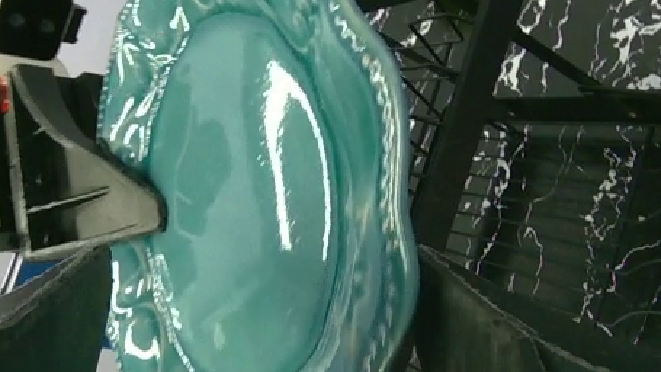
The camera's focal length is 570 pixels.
> Is the teal plate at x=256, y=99 inside 3cm of the manipulator's finger tips? Answer yes or no.
No.
